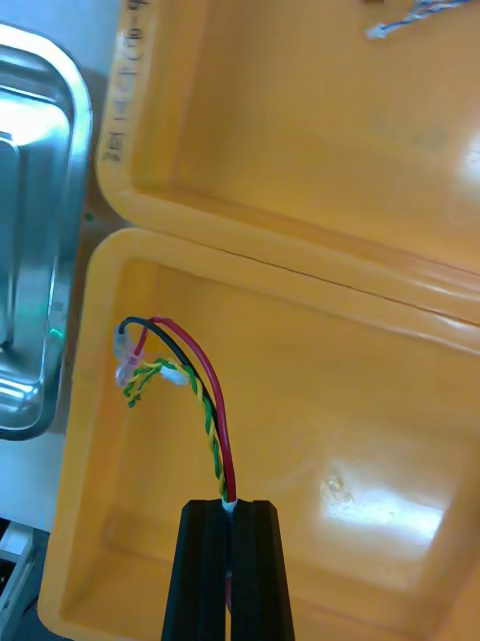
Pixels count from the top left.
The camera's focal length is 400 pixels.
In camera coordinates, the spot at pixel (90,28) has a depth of 0.225 m.
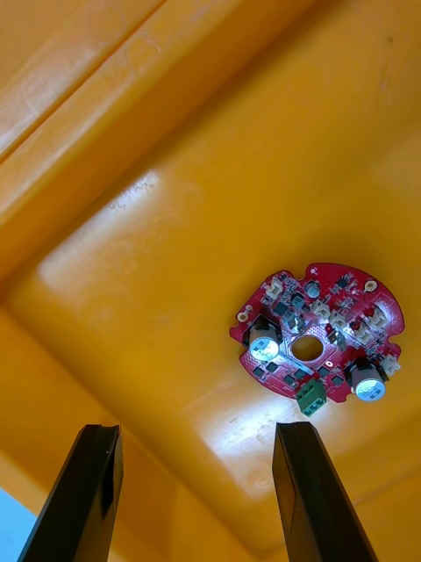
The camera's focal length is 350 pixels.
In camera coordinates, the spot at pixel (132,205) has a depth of 0.186 m.
